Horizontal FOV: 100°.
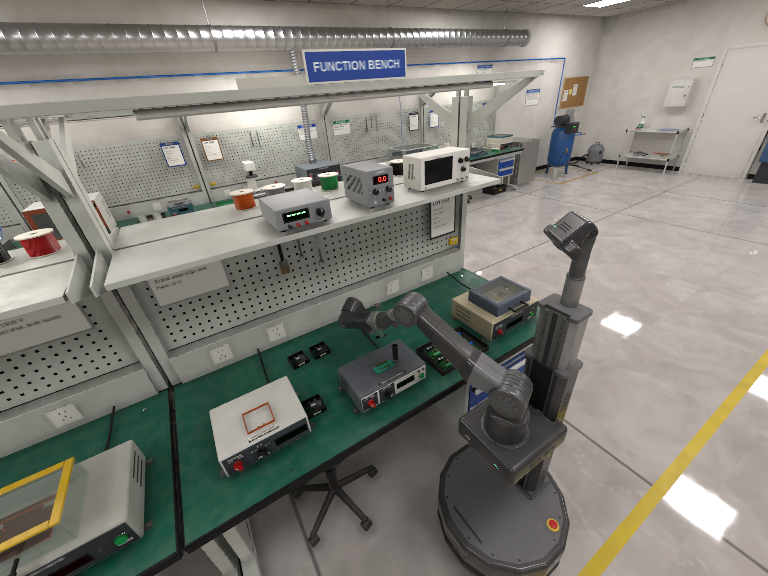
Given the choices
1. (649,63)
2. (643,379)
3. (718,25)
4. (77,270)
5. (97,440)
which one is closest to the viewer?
(77,270)

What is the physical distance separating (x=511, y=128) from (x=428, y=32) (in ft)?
9.699

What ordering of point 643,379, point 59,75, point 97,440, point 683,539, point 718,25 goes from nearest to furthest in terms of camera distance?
point 97,440
point 683,539
point 643,379
point 59,75
point 718,25

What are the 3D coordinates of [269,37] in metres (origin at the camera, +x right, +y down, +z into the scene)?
(-1.305, -2.855, 3.699)

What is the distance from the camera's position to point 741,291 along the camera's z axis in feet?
10.013

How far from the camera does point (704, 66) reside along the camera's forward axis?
19.610 ft

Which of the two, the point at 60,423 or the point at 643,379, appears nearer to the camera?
the point at 60,423

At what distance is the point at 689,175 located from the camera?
6.454 metres

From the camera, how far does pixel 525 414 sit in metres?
1.094

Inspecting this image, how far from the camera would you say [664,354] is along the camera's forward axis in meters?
2.450

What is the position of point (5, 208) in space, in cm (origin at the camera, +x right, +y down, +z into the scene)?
(-394.9, -82.9, 338.6)

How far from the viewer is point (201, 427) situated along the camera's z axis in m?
1.269

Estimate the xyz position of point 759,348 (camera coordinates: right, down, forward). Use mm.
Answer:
(2811, 453, 2430)

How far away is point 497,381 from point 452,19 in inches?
244.10

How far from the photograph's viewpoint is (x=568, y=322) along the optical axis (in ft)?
3.267

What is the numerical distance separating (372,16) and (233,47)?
2.103m

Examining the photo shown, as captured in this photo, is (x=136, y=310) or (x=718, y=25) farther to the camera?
(x=718, y=25)

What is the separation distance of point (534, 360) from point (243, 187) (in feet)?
14.577

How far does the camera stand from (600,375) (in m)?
2.324

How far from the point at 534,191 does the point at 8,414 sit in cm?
709.3

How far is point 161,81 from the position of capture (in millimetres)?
3656

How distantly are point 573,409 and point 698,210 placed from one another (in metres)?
4.835

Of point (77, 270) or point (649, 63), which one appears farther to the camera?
point (649, 63)
